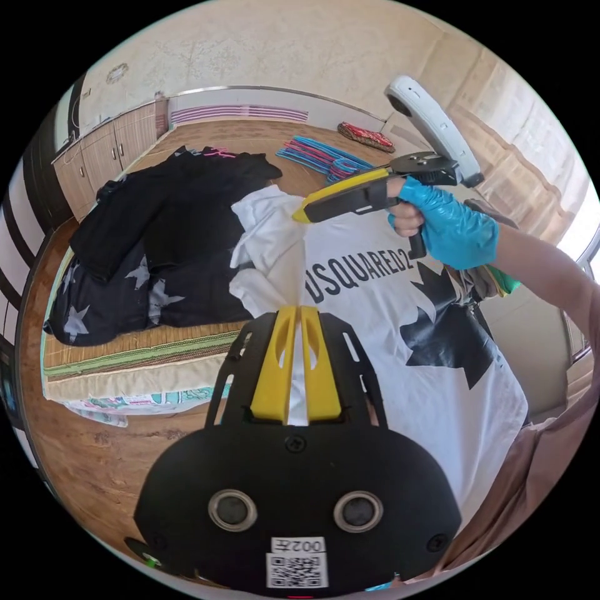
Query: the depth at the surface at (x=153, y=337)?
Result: About 16.9cm
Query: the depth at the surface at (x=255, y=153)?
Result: About 51.1cm
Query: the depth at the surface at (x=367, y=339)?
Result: About 22.7cm
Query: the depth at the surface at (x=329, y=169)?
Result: About 48.2cm
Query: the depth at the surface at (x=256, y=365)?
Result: About 7.7cm
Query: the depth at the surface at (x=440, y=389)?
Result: About 21.0cm
